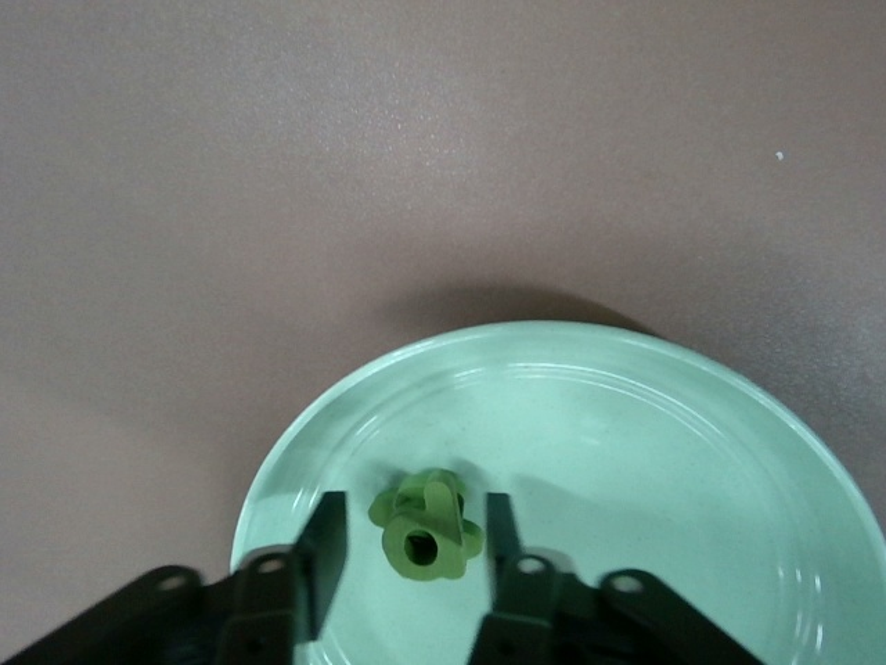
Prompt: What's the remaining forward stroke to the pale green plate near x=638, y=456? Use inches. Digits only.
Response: 0.3

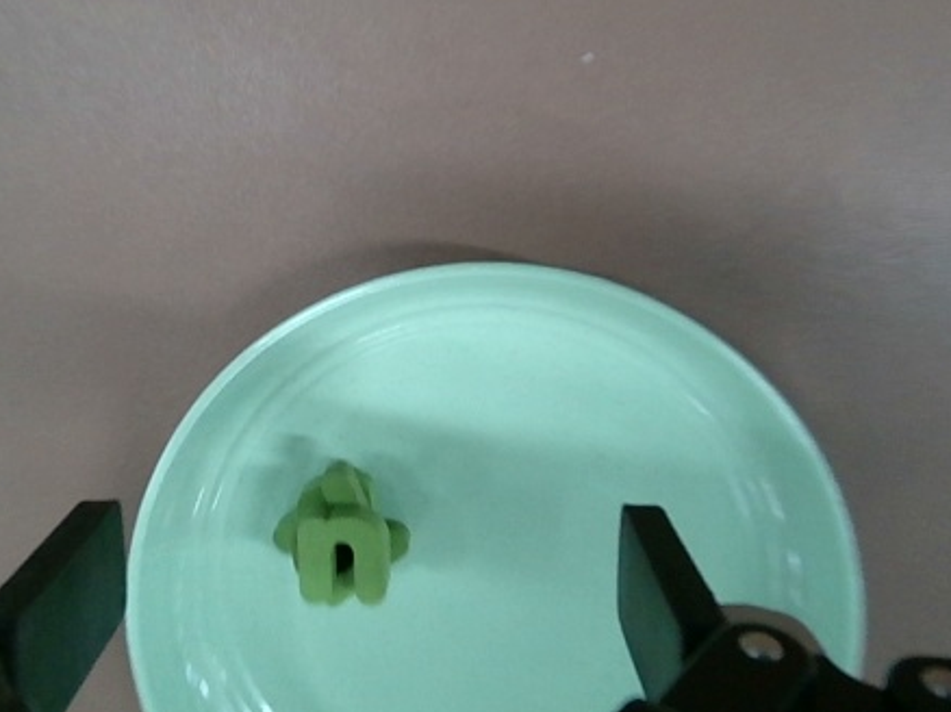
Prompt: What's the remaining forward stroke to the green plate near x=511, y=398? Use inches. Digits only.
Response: 3.2

